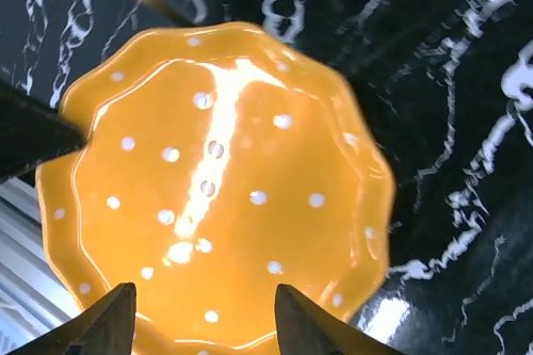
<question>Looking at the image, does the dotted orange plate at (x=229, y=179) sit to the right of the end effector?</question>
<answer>yep</answer>
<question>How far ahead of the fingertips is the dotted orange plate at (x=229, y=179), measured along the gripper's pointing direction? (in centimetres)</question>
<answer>~9.0cm</answer>
